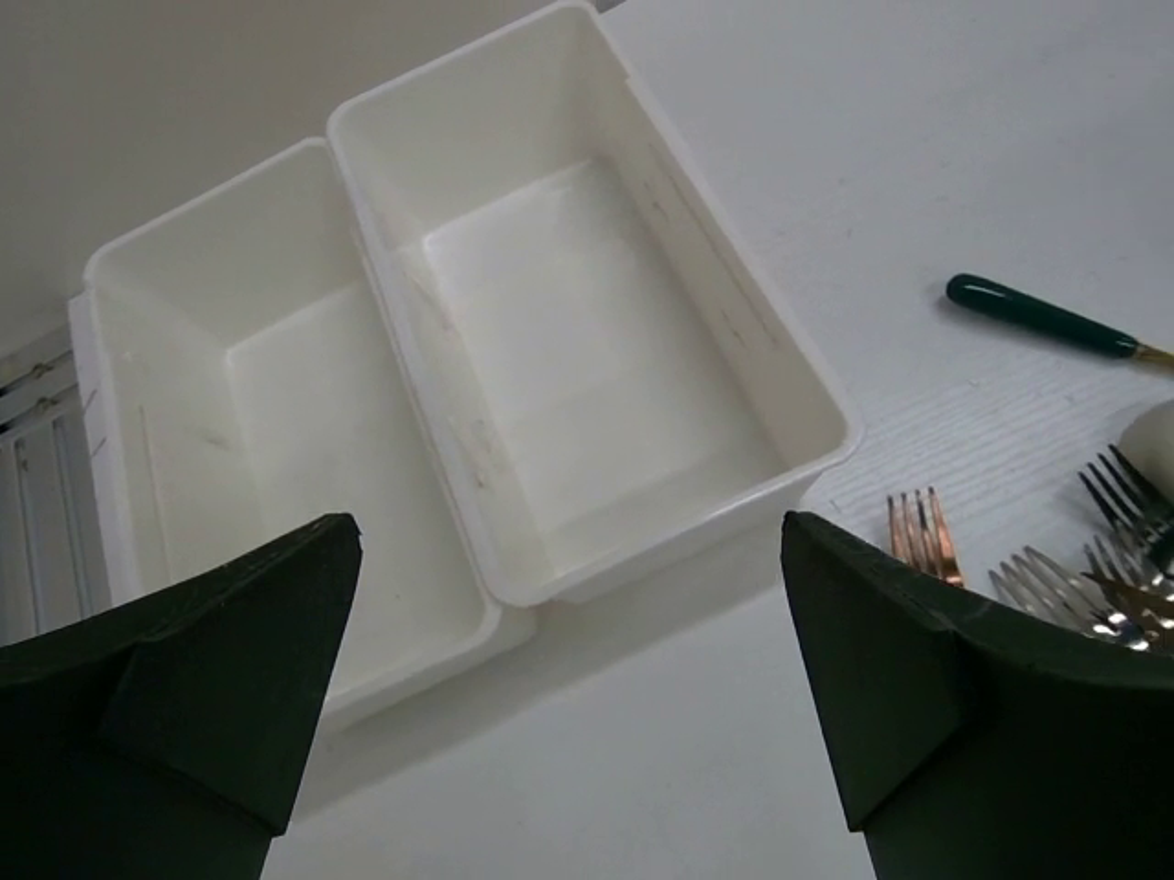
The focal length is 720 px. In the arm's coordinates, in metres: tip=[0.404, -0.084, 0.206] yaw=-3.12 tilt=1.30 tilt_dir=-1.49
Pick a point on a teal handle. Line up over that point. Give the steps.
Teal handle: at (987, 297)
Spot straight below the gripper: (675, 651)
Gap right in the picture ≈ 0.157 m
Gap up in the picture ≈ 0.154 m
Picture right, in the arm's axes = (cos(yaw), sin(yaw)) = (cos(-3.12), sin(-3.12)) = (-1.000, -0.022)
Picture up, in the arm's axes = (-sin(yaw), cos(yaw)) = (0.022, -1.000)
Move = gap right × picture right + gap up × picture up = 0.157 × (-1.000, -0.022) + 0.154 × (0.022, -1.000) = (-0.154, -0.157) m
New position = tip + move = (0.404, -0.084) + (-0.154, -0.157) = (0.250, -0.241) m
Length of the move = √((-0.154)² + (-0.157)²) = 0.220 m
Lined up already (within 0.02 m)? 0.220 ≥ 0.02, so no
